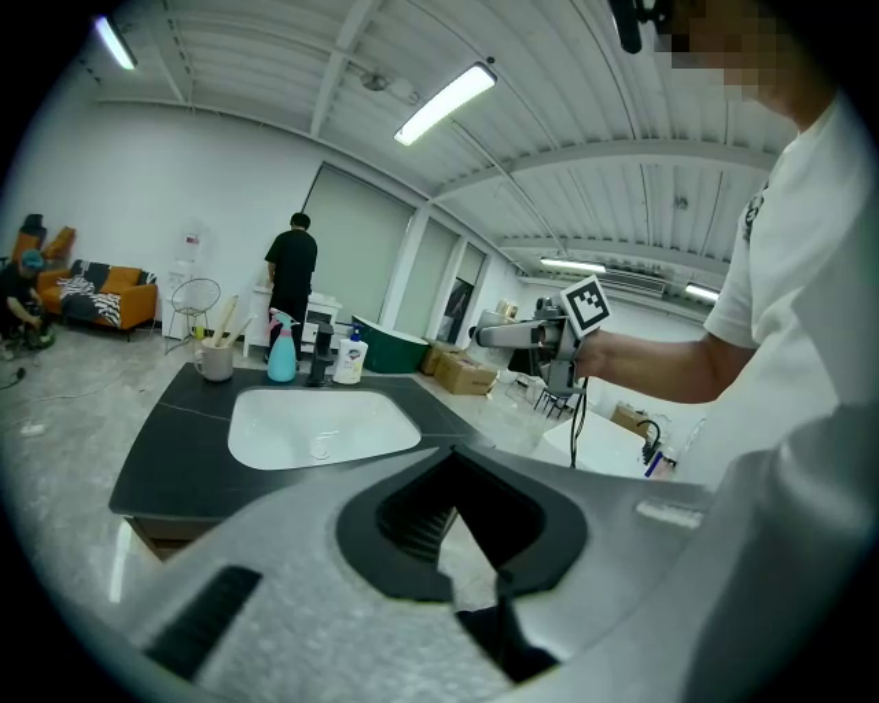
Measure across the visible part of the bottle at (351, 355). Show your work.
Physical size ~ 19.3 cm
Opposite edges: (346, 383), (358, 325)
Apparent size = sqrt((358 - 346)**2 + (383 - 325)**2) = 59 px
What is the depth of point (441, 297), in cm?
388.9
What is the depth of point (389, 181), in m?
2.595
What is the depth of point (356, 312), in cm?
310.7
